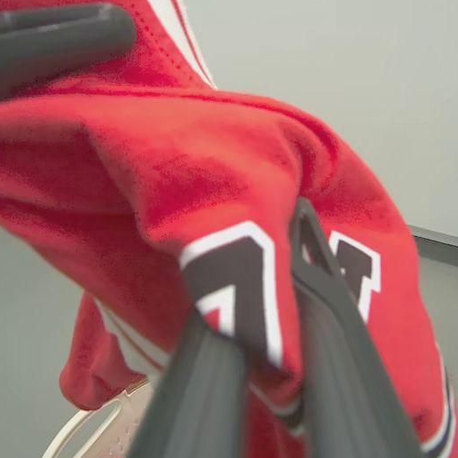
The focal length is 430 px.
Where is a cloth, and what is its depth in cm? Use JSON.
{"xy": [142, 170], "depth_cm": 8.3}
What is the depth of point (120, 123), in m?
0.09
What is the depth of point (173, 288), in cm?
9.7
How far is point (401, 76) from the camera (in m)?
0.70
